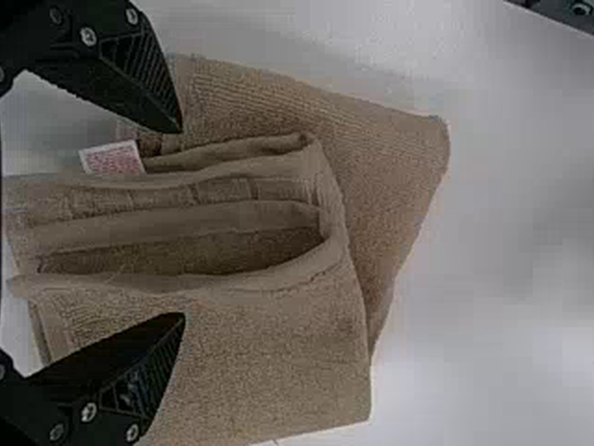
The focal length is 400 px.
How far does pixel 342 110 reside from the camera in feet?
0.73

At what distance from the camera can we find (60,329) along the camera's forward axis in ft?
0.74

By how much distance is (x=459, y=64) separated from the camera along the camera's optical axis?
0.847 feet

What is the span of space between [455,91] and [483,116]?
0.099 feet

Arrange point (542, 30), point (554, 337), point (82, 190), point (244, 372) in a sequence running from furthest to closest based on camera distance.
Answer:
point (554, 337) → point (542, 30) → point (244, 372) → point (82, 190)

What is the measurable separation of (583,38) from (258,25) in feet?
0.80

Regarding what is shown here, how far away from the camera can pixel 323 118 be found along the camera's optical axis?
0.727ft

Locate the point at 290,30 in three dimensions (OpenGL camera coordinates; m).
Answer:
(-0.003, 0.108, -0.227)

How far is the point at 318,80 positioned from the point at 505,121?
0.481 feet

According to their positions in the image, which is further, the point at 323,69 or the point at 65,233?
the point at 323,69

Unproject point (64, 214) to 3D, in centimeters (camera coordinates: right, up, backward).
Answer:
(-11.3, 0.4, -20.8)

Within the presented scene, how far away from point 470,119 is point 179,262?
21.3 centimetres

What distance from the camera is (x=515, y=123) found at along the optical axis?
0.28 metres

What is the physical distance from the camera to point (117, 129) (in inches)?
8.38

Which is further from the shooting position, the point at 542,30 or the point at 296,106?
the point at 542,30

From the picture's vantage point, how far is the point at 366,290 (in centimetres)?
26.0

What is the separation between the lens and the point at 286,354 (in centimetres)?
23.6

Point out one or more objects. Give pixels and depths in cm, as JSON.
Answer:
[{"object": "small white tag", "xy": [112, 158], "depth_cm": 20.6}, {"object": "folded layers", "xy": [245, 231], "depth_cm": 22.5}]
